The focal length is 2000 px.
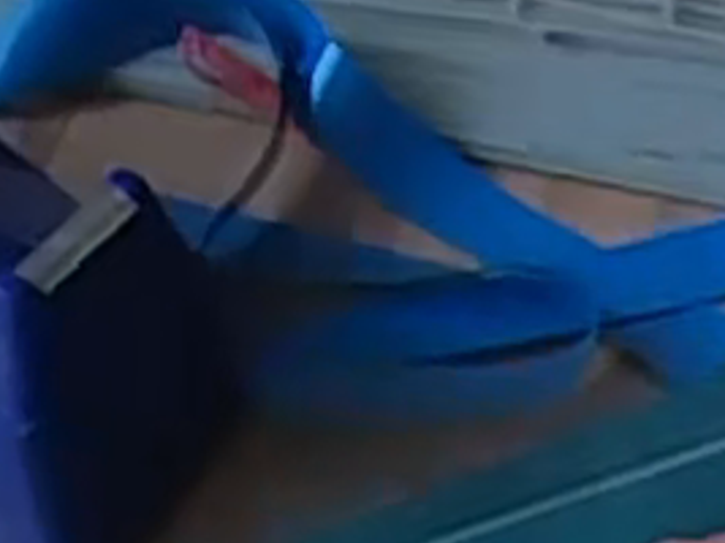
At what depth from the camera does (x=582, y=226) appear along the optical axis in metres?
0.562

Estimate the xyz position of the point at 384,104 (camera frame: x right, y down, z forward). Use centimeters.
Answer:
(0.6, -4.8, 57.8)

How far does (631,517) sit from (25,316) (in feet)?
0.520

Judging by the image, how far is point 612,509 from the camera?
495mm

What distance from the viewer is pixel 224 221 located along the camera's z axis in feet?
1.895

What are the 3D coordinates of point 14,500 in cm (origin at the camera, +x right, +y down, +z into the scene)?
(-8.0, 5.3, 47.2)

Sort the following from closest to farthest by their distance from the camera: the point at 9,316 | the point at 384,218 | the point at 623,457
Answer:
the point at 9,316 < the point at 623,457 < the point at 384,218

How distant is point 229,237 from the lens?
57.4 cm

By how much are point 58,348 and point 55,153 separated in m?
0.185

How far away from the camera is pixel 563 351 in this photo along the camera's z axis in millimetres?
534

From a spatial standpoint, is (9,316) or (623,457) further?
(623,457)

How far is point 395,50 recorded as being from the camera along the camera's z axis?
0.618 m

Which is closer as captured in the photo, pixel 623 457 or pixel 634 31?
pixel 623 457

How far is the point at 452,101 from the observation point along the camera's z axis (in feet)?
1.941

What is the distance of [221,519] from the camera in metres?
0.492

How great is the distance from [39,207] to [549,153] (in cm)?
16.5

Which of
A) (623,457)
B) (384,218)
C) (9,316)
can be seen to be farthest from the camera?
(384,218)

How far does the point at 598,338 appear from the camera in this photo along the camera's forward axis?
1.759 ft

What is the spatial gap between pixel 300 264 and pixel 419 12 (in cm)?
11.8

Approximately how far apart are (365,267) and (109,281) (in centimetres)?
11.4

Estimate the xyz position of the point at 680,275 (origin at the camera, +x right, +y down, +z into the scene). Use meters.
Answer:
(0.087, 0.001, 0.546)

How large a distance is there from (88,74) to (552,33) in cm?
14.4

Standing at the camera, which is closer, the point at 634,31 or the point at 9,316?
the point at 9,316
